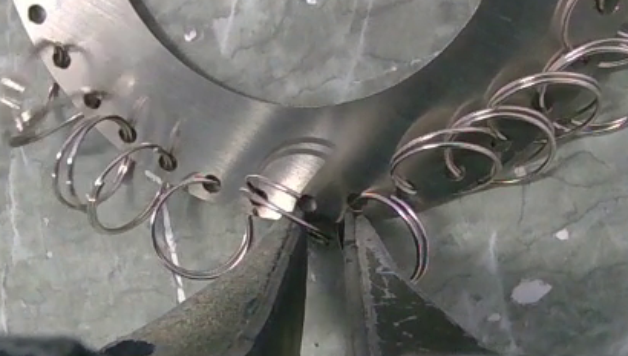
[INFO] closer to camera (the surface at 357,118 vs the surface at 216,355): the surface at 216,355
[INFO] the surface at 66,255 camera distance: 17.1 cm
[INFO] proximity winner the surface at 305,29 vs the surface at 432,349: the surface at 432,349
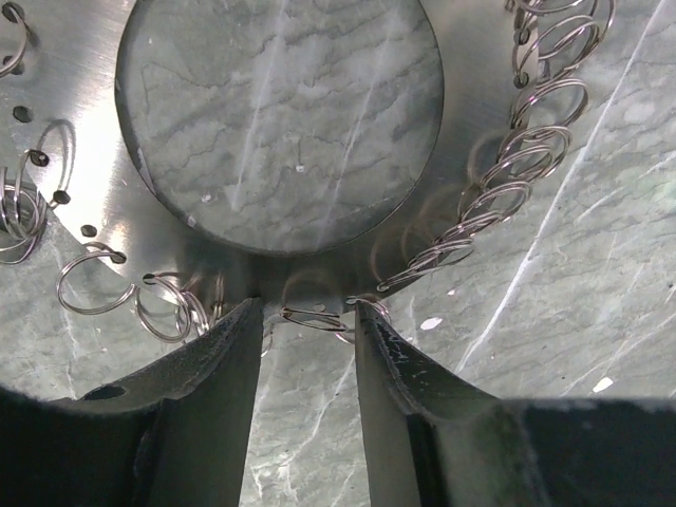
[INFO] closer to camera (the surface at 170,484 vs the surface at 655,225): the surface at 170,484
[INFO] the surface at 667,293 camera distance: 19.3 cm
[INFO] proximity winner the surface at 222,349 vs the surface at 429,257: the surface at 222,349
